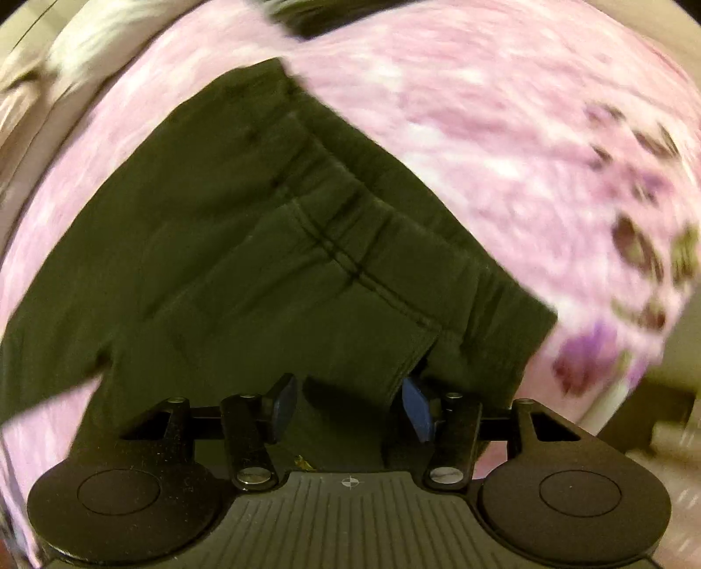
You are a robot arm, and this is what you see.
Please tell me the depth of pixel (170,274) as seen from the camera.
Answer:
228 mm
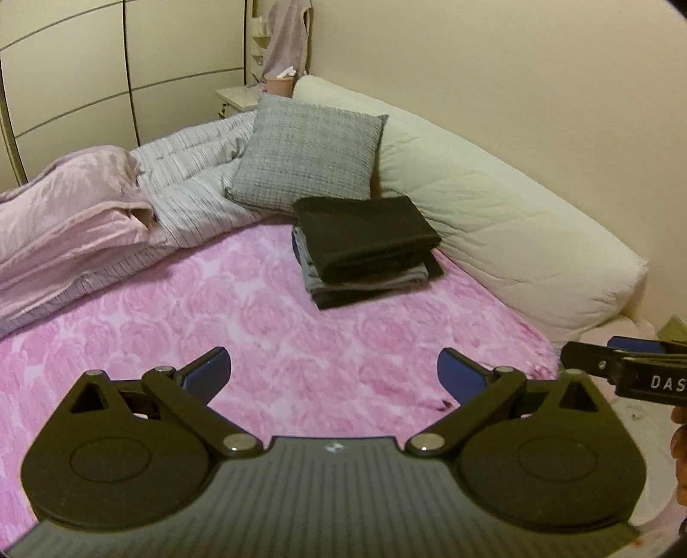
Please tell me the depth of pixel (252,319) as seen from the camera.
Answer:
677 mm
